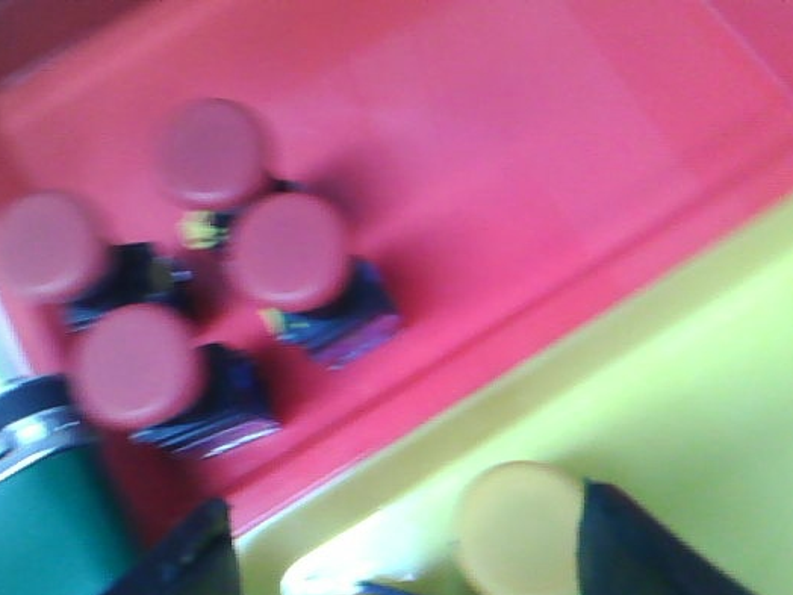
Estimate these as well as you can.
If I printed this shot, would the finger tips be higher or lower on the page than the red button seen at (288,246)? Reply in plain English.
The finger tips are lower in the shot.
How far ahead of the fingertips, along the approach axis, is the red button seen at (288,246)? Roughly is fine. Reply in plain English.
The red button seen at (288,246) lies ahead of the gripper tips, along the gripper axis, by 120 mm.
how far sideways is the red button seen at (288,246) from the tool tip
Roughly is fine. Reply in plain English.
To line the gripper up with the red button seen at (288,246), it needs to move 37 mm left.
